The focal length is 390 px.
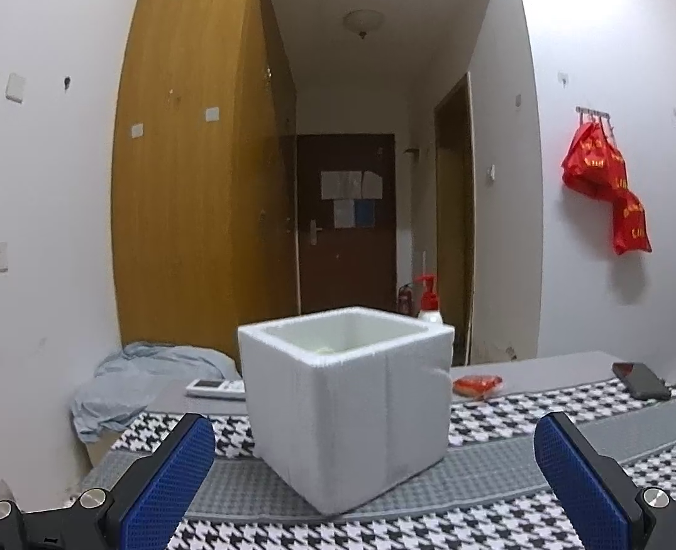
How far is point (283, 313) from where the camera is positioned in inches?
117.42

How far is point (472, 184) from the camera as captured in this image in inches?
88.73

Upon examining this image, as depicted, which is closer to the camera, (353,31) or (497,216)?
(497,216)

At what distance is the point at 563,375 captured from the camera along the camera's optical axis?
0.622 meters

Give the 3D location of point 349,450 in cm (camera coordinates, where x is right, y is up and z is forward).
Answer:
(0.9, -15.4, 31.7)

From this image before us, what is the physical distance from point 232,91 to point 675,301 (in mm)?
2409

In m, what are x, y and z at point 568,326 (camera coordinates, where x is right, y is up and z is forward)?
(1.010, -0.217, 1.480)

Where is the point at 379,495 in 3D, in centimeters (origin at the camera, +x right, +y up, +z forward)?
(3.9, -22.6, 35.1)

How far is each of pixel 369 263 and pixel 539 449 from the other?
4053 mm

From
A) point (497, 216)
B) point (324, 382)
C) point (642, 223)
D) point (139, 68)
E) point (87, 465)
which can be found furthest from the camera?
point (497, 216)

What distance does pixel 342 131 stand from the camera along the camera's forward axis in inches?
156.89

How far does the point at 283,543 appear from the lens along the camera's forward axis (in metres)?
0.284

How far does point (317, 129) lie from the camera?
398.3cm

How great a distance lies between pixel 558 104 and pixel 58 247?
6.817 ft

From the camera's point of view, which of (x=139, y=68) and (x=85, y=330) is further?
(x=139, y=68)

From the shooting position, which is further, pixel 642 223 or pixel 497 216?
pixel 497 216

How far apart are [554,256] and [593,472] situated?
63.88 inches

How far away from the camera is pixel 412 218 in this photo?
3985 mm

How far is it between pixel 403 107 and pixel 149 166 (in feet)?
10.437

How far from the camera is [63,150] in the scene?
1121 millimetres

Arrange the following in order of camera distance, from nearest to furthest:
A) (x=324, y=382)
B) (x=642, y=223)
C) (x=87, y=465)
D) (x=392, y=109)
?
(x=324, y=382) → (x=87, y=465) → (x=642, y=223) → (x=392, y=109)

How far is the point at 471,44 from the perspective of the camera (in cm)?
204.4

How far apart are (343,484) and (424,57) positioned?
3.528 metres
